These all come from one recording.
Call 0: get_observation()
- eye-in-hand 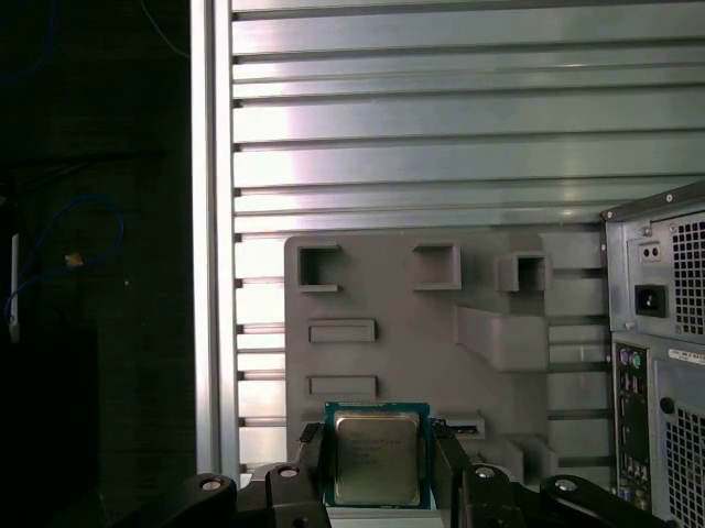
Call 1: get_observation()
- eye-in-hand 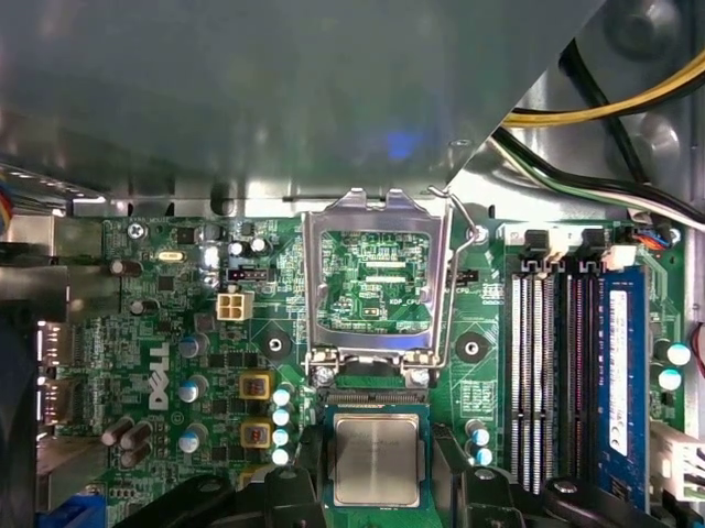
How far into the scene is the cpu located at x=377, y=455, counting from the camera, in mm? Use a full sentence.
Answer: From the lens, the cpu located at x=377, y=455 is about 149 mm away.
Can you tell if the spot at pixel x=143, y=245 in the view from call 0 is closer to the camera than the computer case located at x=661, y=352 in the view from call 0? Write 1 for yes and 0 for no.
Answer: 0
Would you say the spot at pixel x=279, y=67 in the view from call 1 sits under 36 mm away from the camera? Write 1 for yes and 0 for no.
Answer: 0
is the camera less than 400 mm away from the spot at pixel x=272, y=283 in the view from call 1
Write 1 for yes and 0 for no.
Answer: 1
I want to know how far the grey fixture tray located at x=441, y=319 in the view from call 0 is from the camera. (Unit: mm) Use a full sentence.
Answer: The camera depth at the grey fixture tray located at x=441, y=319 in the view from call 0 is 365 mm.
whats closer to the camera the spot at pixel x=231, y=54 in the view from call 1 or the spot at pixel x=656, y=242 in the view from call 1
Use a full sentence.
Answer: Of the spot at pixel x=231, y=54 in the view from call 1 and the spot at pixel x=656, y=242 in the view from call 1, nearest the camera position is the spot at pixel x=231, y=54 in the view from call 1.
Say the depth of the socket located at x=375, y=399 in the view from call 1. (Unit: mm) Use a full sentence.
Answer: The socket located at x=375, y=399 in the view from call 1 is at a depth of 155 mm.
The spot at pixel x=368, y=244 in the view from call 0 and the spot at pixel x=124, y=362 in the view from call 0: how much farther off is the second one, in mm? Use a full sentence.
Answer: Measured from the camera, the spot at pixel x=124, y=362 in the view from call 0 sits behind the spot at pixel x=368, y=244 in the view from call 0 by 863 mm.
